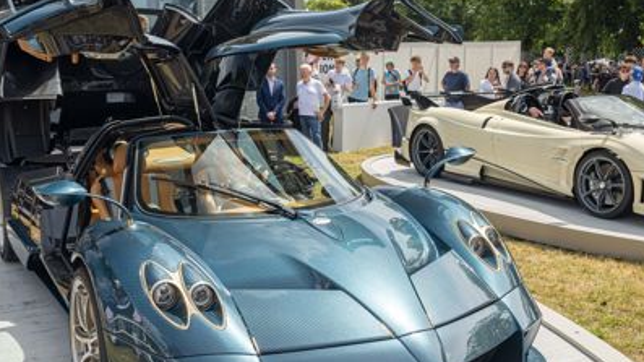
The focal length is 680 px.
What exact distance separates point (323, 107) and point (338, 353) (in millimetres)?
9250

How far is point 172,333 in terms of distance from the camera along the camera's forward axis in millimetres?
2437

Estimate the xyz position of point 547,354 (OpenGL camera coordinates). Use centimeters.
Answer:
(122, -94, -370)

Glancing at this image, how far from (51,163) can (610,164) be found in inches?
202

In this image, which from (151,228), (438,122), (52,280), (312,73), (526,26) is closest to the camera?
(151,228)

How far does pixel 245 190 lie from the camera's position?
360cm

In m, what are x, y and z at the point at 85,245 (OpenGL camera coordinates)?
(-1.11, -0.30, -3.16)

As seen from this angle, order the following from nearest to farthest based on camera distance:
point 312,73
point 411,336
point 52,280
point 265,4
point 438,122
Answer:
point 411,336 < point 52,280 < point 265,4 < point 438,122 < point 312,73

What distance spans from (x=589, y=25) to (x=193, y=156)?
81.7 ft

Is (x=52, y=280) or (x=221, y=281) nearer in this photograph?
(x=221, y=281)

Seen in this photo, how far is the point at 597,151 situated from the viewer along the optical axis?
6.75 meters

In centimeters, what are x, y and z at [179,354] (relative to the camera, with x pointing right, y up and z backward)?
(-50, -61, -237)

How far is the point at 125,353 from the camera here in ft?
8.33

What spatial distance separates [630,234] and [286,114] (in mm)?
5835

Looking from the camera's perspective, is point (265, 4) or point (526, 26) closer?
point (265, 4)

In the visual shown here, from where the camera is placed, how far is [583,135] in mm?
6954

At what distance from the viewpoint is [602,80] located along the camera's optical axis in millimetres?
15026

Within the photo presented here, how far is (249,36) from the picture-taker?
4.49 metres

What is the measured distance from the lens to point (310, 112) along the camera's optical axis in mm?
11185

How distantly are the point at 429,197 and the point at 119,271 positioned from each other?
5.97ft

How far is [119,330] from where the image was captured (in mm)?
2593

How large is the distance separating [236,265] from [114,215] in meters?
0.96

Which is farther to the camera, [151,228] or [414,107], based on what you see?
[414,107]
